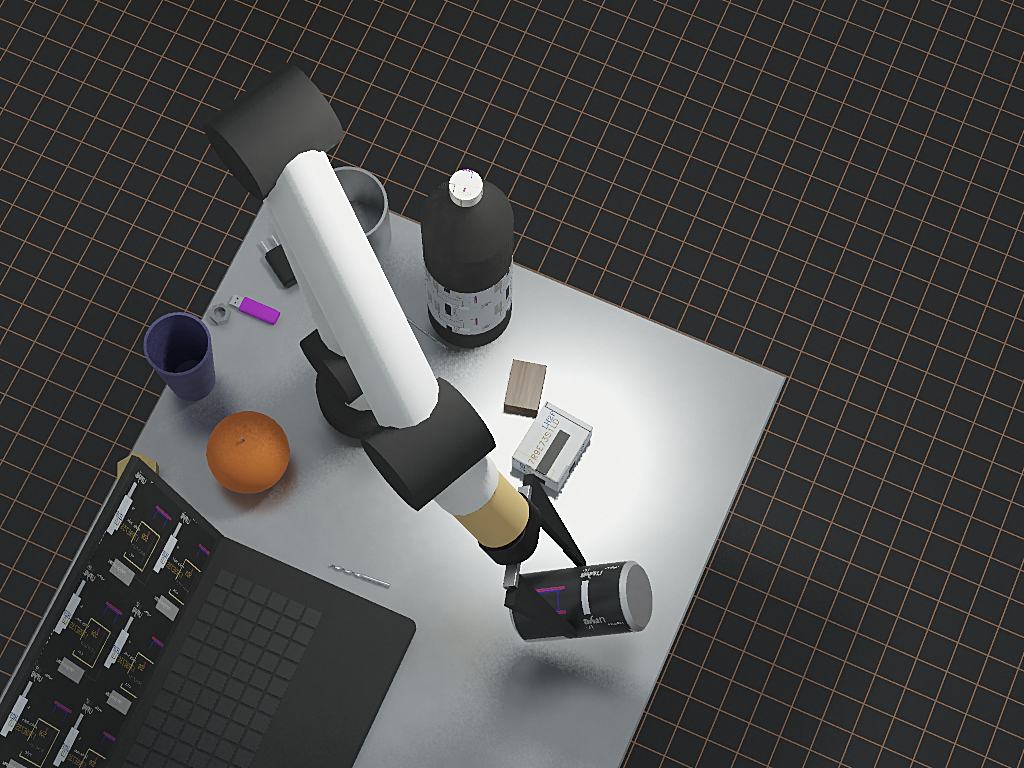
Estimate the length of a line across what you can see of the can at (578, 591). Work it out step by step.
Real span ≈ 6.4 cm
Opposite edges: (576, 567), (584, 636)
Span in pixels = sqrt((584 - 576)^2 + (636 - 567)^2) = 69 px
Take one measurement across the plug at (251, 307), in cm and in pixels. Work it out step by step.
Real span ≈ 5.4 cm
Opposite edges: (231, 299), (277, 318)
Span in pixels = sqrt((277 - 231)^2 + (318 - 299)^2) = 50 px
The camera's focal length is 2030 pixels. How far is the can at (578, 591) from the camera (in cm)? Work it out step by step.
Depth = focal length * real span / span in pixels = 2030 * 6.4 / 69 = 188.3 cm
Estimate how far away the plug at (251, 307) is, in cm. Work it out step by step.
Depth = focal length * real span / span in pixels = 2030 * 5.4 / 50 = 219.2 cm
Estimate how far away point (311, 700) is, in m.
1.978
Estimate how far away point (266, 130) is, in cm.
159.7
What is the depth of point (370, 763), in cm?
197.1
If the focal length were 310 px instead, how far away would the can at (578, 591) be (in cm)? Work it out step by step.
Depth = focal length * real span / span in pixels = 310 * 6.4 / 69 = 28.8 cm
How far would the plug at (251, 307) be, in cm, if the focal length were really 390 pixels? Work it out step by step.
Depth = focal length * real span / span in pixels = 390 * 5.4 / 50 = 42.1 cm
